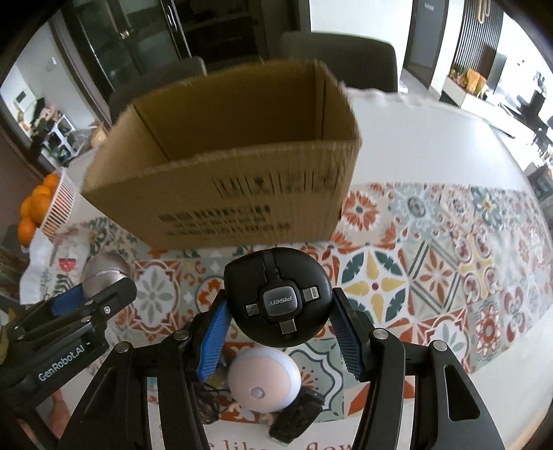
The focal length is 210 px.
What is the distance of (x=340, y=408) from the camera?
16.5 centimetres

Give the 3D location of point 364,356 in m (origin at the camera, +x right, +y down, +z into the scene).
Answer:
(0.030, 0.041, 0.062)

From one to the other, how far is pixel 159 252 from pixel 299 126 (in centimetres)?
25.2

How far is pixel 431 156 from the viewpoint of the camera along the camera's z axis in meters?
0.289

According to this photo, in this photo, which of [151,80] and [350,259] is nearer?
[350,259]

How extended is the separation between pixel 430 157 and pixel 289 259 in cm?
35.7

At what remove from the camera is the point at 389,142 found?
1.006ft

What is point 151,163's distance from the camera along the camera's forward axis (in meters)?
0.243

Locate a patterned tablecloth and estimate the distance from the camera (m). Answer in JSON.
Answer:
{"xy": [431, 262], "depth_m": 0.218}

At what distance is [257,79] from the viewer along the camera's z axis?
18.3 cm

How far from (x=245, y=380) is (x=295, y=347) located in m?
0.063

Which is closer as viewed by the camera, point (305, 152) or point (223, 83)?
point (305, 152)

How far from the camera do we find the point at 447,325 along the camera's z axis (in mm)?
183

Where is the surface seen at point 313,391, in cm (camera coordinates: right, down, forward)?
(3.3, 15.2, 17.1)

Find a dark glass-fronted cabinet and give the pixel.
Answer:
(155, 31)

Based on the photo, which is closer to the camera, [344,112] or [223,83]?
[344,112]

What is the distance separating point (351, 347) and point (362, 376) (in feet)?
0.051

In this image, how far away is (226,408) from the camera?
17.4 cm

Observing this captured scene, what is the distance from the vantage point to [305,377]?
0.605 feet
